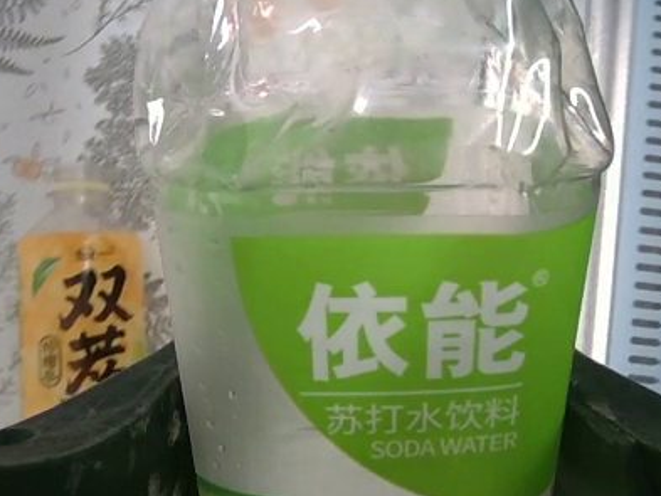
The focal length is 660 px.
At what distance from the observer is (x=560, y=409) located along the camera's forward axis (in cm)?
8.6

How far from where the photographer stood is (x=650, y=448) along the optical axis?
0.218ft

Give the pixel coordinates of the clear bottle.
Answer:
[377,162]

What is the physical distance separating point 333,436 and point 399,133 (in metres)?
0.036

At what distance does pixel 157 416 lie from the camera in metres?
0.088

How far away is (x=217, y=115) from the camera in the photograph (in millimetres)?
72

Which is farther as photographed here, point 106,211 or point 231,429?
point 106,211

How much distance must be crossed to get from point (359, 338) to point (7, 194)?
14.83 inches

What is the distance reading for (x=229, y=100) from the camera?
0.072 meters

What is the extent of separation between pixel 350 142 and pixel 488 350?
28 millimetres

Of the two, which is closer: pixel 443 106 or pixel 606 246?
pixel 443 106

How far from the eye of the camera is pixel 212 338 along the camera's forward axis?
3.11 inches

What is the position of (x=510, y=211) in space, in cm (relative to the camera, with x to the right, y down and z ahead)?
(1.9, -0.4, 7.0)

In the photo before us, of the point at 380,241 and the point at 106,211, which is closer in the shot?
the point at 380,241

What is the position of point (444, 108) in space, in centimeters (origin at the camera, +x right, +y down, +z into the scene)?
(1.2, -1.5, 7.0)

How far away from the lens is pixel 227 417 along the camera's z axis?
82mm

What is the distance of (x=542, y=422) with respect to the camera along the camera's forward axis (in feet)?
0.264

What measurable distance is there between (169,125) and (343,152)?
21mm
